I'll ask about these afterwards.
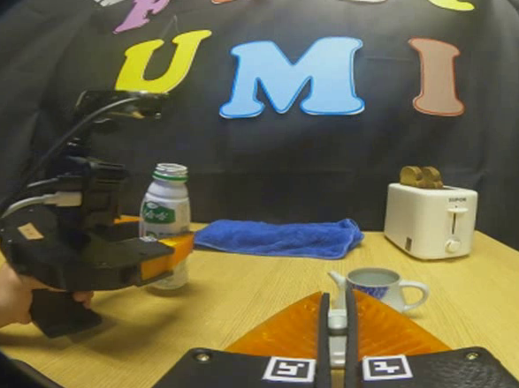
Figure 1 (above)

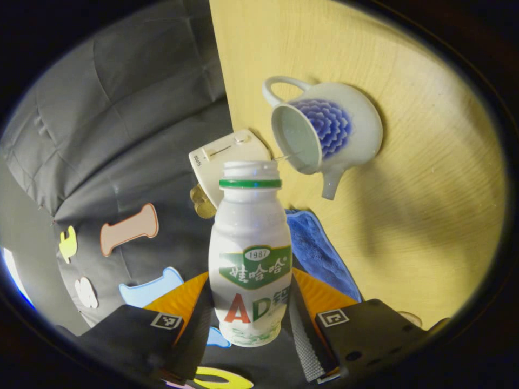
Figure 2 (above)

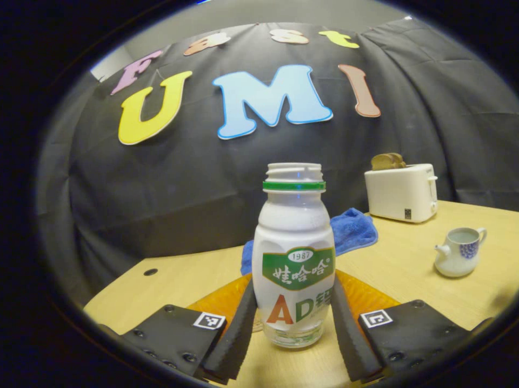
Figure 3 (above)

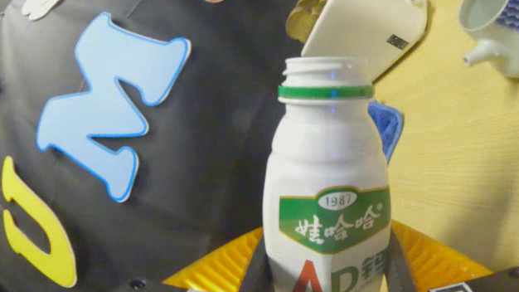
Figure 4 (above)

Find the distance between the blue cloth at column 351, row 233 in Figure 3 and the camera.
approx. 36.7 centimeters

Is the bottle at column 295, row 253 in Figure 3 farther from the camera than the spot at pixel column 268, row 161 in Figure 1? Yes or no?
no

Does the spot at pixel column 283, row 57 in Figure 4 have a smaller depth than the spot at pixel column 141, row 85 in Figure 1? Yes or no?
yes

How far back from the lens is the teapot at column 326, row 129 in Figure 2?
approx. 10.2 centimeters

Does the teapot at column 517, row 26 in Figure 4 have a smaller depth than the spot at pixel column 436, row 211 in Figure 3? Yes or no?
yes

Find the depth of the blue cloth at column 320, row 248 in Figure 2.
approx. 33.2 centimeters

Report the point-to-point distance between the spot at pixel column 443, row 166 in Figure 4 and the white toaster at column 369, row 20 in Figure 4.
approx. 27.5 centimeters

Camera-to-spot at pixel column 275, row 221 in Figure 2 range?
approx. 9.9 centimeters

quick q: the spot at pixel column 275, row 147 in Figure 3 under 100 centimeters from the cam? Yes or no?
yes

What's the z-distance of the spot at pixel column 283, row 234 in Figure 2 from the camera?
approx. 10.1 centimeters

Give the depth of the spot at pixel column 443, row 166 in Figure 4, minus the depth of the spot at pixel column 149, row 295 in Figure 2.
-17.2 centimeters

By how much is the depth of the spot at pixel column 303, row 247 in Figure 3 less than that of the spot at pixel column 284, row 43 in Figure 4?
46.2 centimeters

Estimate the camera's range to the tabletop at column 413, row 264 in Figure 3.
approx. 18.9 centimeters

